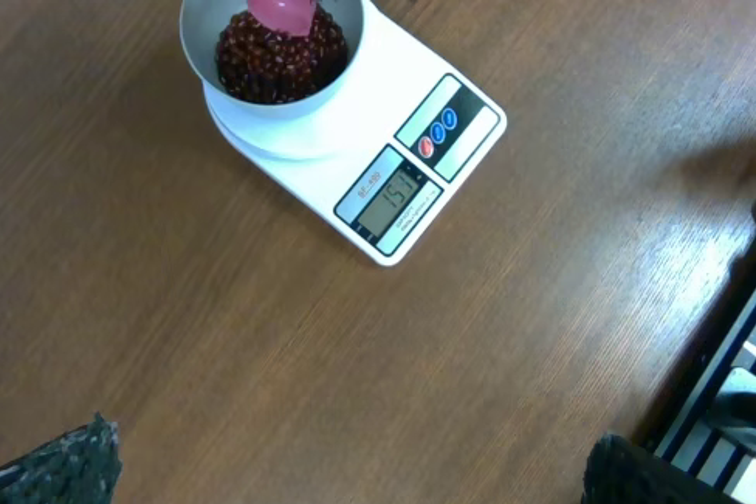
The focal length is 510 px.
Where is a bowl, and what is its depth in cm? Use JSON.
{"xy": [202, 41], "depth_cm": 34.3}
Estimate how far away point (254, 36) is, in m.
0.359
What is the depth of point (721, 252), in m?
0.391
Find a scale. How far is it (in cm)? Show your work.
Position in the image: (375, 157)
Opposite edges: (286, 188), (409, 34)
Apparent size = sqrt((409 - 286)^2 + (188 - 34)^2) = 197 px
Actual size ≈ 15.3 cm
Distance from the camera = focal length * actual size / apparent size = 510 * 15.3 / 197 = 39.6 cm
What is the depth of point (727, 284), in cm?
38.8
